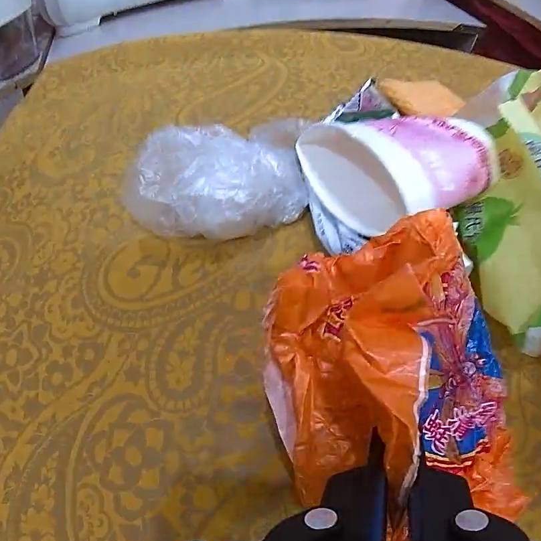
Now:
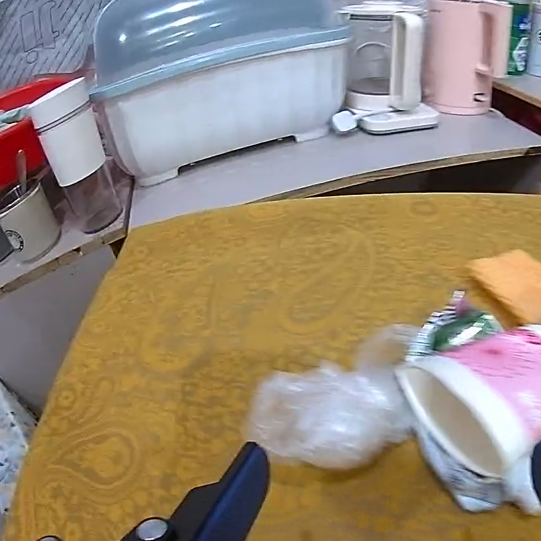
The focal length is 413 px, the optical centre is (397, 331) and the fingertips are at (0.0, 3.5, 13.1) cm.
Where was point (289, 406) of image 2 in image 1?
[176, 153]
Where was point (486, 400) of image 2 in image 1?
[388, 148]
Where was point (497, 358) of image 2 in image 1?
[403, 127]
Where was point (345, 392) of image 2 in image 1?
[238, 148]
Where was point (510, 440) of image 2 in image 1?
[413, 191]
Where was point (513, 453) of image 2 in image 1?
[415, 204]
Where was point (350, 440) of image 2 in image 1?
[235, 194]
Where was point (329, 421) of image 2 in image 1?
[215, 171]
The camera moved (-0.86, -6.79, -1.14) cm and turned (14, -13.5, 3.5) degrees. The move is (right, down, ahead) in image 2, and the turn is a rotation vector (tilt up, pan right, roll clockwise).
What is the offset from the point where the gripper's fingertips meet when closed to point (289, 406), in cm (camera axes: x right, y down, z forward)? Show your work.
Match in image 1: (176, 153)
Lens distortion: too large to triangulate
Estimated depth: about 19.3 cm
Right of the camera: about -5.2 cm
Down from the camera: about 3.6 cm
From the fingertips = (right, down, depth) - fingertips = (-5.2, 3.6, 19.3) - (0.0, 3.5, 13.1) = (-5.2, 0.1, 6.2) cm
Between the fingers? no
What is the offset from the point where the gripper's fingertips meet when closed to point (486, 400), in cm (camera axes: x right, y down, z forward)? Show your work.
Match in image 1: (388, 148)
Lens distortion: too large to triangulate
Estimated depth: about 18.1 cm
Right of the camera = (x - centre x) * depth / focal length = (486 - 397) * 18.1 / 413 = 3.9 cm
Down from the camera = (y - centre y) * depth / focal length = (400 - 331) * 18.1 / 413 = 3.0 cm
From the fingertips = (right, down, depth) - fingertips = (3.9, 3.0, 18.1) - (0.0, 3.5, 13.1) = (3.9, -0.5, 5.0) cm
Between the fingers? no
